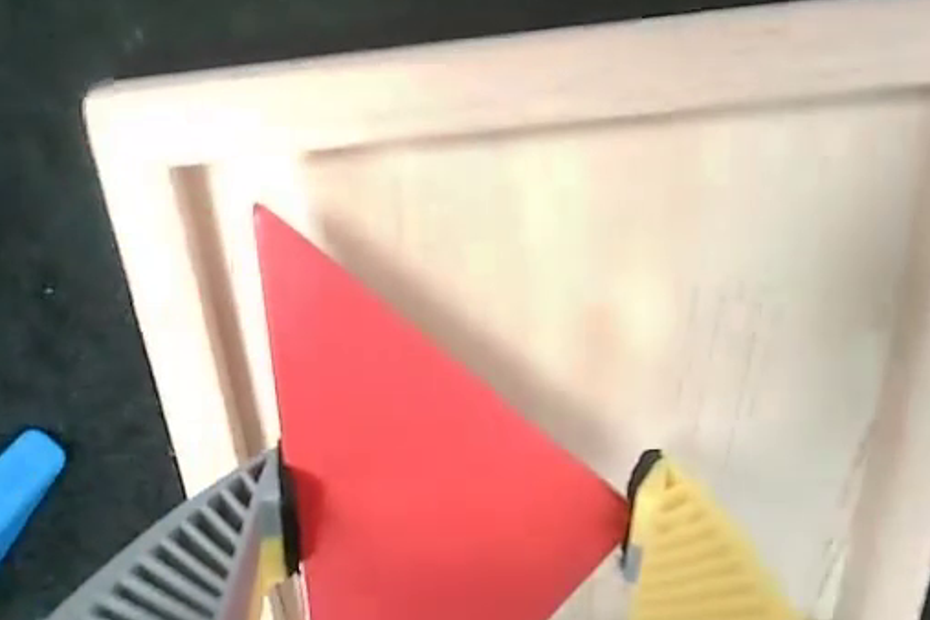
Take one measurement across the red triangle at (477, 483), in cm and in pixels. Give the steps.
True size ~ 4.0 cm
Opposite edges: (297, 506), (588, 469)
Apparent size = sqrt((588 - 297)**2 + (506 - 469)**2) = 293 px
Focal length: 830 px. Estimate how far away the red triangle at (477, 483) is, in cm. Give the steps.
Distance from the camera = focal length * true size / apparent size = 830 * 4.0 / 293 = 11.3 cm
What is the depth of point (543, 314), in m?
0.123
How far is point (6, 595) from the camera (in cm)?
15.4
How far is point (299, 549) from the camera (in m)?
0.117
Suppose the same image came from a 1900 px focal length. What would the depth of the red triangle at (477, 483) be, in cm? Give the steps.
Distance from the camera = focal length * true size / apparent size = 1900 * 4.0 / 293 = 25.9 cm
